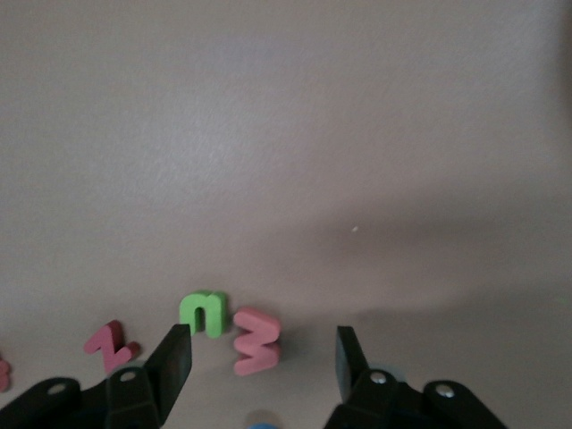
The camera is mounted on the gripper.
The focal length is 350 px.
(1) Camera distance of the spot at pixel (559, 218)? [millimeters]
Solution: 167
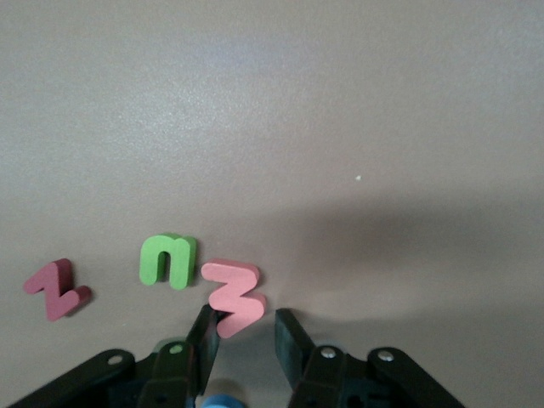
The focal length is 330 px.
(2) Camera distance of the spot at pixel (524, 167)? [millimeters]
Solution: 136
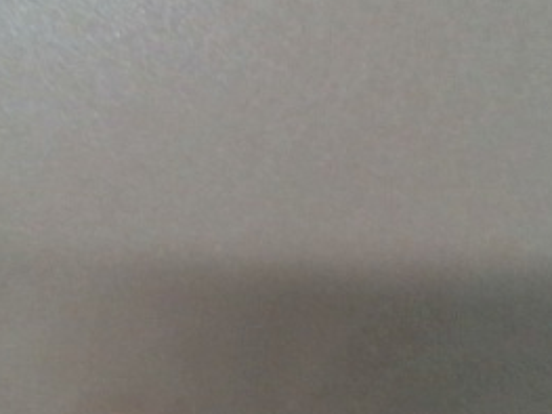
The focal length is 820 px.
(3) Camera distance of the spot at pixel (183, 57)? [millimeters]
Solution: 147
